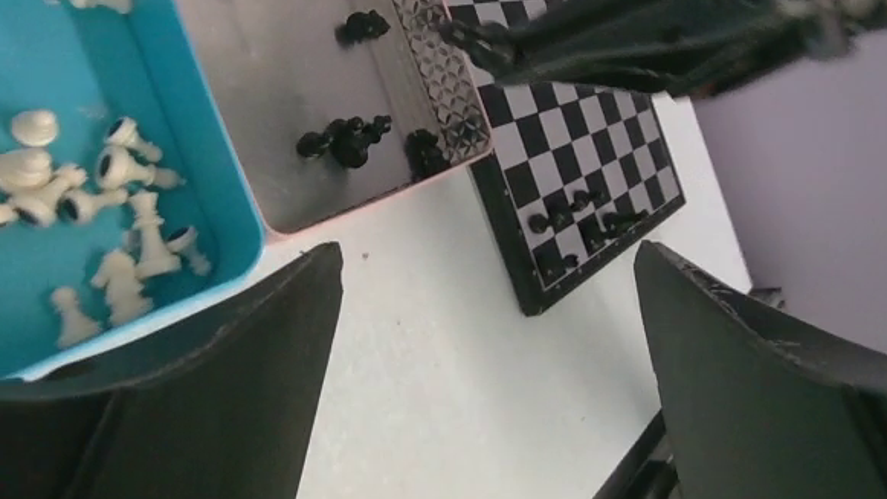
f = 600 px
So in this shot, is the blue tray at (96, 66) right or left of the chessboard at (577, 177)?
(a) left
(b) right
a
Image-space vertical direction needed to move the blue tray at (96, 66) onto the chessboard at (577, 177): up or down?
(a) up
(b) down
b
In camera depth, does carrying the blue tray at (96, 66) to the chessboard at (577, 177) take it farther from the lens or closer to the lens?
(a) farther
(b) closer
a
